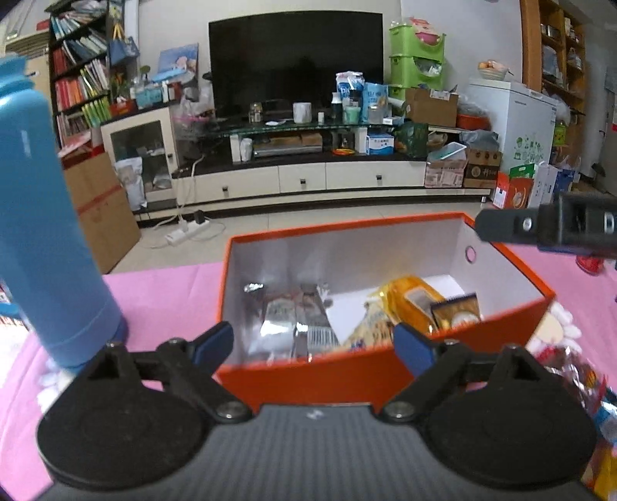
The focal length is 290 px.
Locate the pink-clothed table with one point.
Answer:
(162, 293)

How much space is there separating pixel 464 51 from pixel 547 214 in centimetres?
237.8

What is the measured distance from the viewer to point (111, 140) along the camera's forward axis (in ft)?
4.098

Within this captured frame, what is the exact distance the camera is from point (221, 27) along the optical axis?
119.0 centimetres

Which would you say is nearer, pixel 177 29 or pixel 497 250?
pixel 497 250

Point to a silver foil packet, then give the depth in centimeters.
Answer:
(293,328), 28.9 centimeters

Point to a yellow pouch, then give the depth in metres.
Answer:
[415, 303], 0.280 metres

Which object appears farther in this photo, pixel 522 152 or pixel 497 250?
pixel 522 152

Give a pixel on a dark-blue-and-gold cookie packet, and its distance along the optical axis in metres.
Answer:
(459,314), 0.252 metres

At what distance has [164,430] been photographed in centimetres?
4.5

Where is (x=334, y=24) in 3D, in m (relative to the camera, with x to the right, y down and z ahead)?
(0.095, -1.309, 1.230)

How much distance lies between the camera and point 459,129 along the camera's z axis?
144.7 cm

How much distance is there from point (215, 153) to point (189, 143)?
0.169 m

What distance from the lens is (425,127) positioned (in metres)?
1.290

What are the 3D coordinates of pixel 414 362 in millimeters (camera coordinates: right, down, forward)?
(45, 49, 120)

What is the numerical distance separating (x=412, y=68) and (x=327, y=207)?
104.9 cm

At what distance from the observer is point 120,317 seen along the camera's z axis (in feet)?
0.957

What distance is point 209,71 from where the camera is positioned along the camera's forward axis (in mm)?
1557

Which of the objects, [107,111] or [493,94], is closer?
[107,111]

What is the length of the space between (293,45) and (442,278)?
1.563 metres

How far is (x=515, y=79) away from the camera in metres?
1.668
